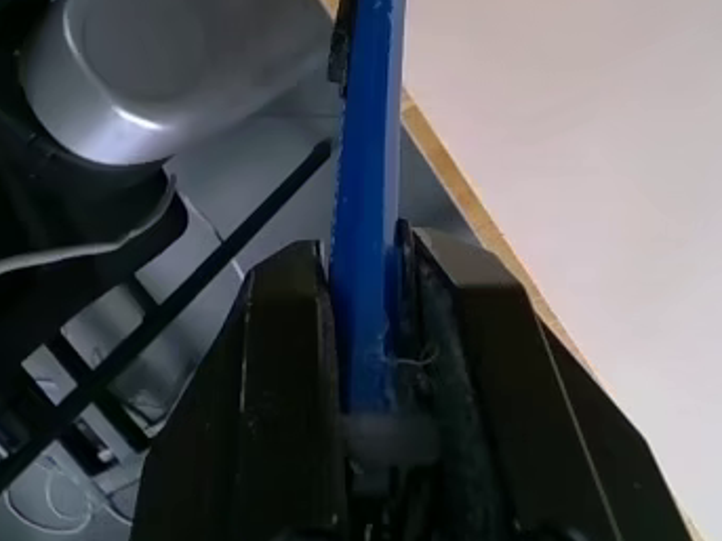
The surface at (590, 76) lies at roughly 214 millimetres from the camera.
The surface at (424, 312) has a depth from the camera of 83 millimetres.
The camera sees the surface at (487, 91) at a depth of 219 millimetres.
